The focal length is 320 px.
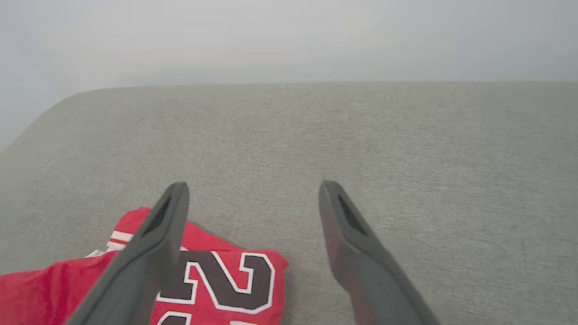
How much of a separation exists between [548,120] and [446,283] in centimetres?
20.8

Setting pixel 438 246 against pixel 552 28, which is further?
pixel 552 28

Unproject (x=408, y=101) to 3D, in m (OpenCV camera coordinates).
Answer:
(0.140, -0.072, 0.398)

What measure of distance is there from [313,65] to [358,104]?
22.4 cm

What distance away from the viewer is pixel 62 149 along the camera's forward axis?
49.3cm

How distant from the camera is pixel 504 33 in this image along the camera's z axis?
483 millimetres

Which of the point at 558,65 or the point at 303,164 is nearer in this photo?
the point at 303,164

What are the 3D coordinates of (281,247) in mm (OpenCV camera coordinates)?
(-8, 74, 289)

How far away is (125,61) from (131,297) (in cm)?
79.1

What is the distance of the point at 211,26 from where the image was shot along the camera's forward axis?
23.15 inches

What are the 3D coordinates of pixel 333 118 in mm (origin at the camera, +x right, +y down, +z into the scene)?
(52, -52, 391)

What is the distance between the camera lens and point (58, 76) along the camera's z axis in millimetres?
835

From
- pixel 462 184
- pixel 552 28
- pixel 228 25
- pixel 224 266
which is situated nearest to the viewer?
pixel 224 266

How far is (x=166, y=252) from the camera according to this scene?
3.35 inches

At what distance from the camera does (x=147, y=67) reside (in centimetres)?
71.6

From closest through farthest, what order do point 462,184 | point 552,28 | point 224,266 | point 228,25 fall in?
point 224,266 < point 462,184 < point 552,28 < point 228,25

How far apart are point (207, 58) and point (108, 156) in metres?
0.313

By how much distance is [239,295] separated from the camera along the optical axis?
224 mm

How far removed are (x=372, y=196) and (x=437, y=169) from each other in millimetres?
66

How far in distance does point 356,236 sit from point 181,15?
24.52 inches

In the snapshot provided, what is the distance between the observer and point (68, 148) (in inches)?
19.13

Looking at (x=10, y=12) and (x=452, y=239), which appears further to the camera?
(x=10, y=12)

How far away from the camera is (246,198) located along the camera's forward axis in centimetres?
33.1
